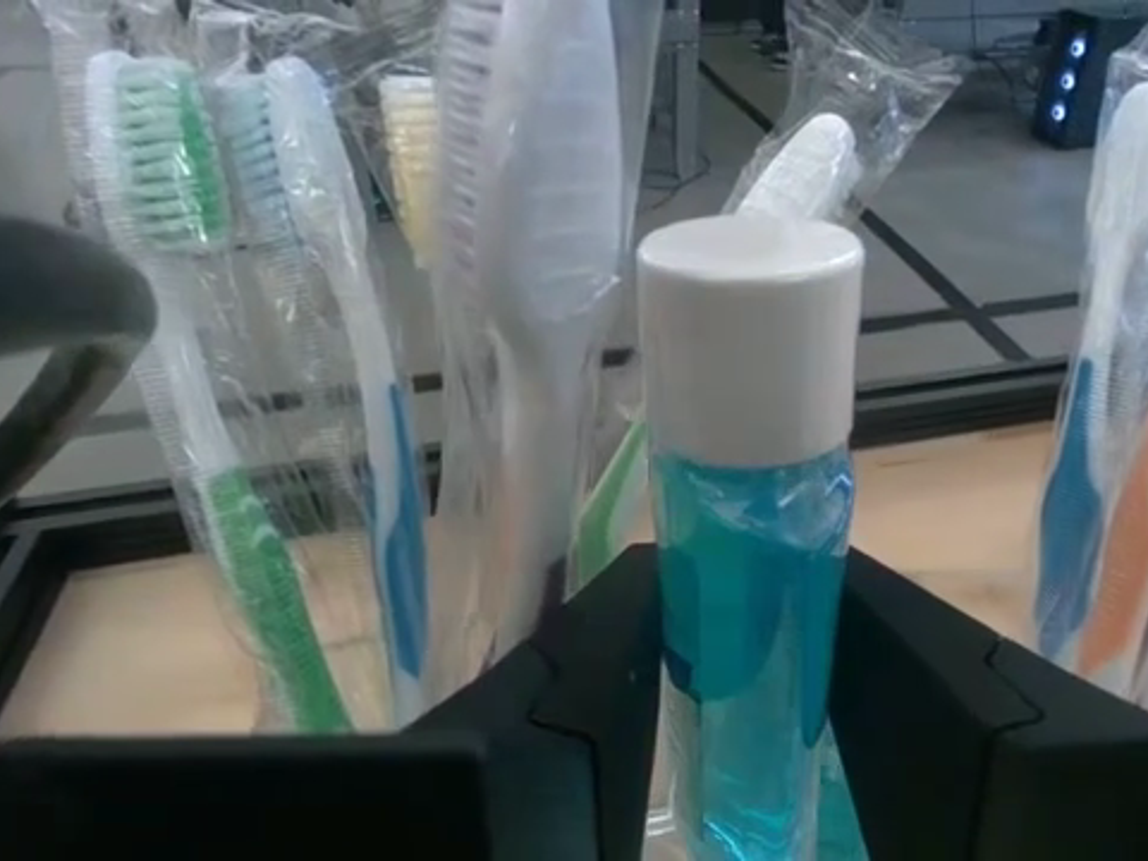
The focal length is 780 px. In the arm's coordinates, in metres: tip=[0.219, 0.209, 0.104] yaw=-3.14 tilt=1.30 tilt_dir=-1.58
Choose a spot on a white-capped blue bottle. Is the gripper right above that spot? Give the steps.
White-capped blue bottle: at (745, 601)
Spot straight below the gripper: (743, 572)
Error right in the picture ≈ -0.004 m
Error up in the picture ≈ -0.023 m
Picture right, in the arm's axes = (cos(yaw), sin(yaw)) = (cos(-3.14), sin(-3.14)) = (-1.000, -0.002)
Picture up, in the arm's axes = (-sin(yaw), cos(yaw)) = (0.002, -1.000)
Move = error right × picture right + error up × picture up = -0.004 × (-1.000, -0.002) + (-0.023) × (0.002, -1.000) = (0.004, 0.023) m
Goal = tip + move = (0.219, 0.209) + (0.004, 0.023) = (0.223, 0.232) m
Distance to move = √(0.004² + 0.023²) = 0.023 m
Lined up (within 0.02 m)? 0.023 ≥ 0.02, so no
